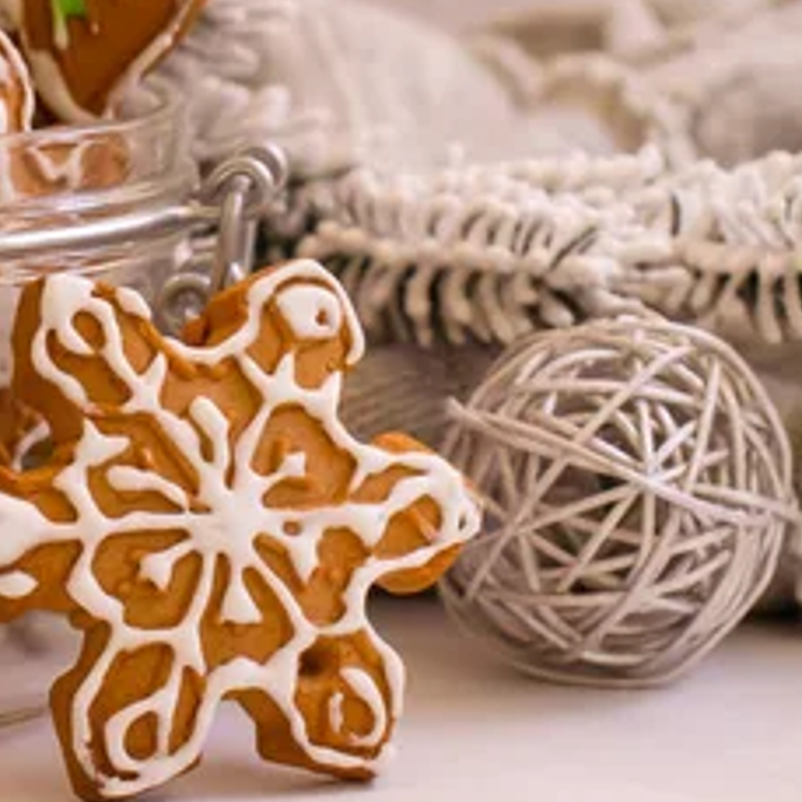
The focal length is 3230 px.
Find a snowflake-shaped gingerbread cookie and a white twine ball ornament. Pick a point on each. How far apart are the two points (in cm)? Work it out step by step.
Snowflake-shaped gingerbread cookie: pixel (201, 530), depth: about 42.7 cm
White twine ball ornament: pixel (618, 502), depth: about 44.4 cm
Offset across the image: about 5.8 cm
Depth offset = 44.4 - 42.7 = 1.7 cm
Distance = sqrt(offset across the image^2 + depth offset^2) = sqrt(5.8^2 + 1.7^2) = 6.0 cm
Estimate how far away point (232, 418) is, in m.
0.431
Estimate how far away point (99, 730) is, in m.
0.423
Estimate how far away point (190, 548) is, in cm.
42.7
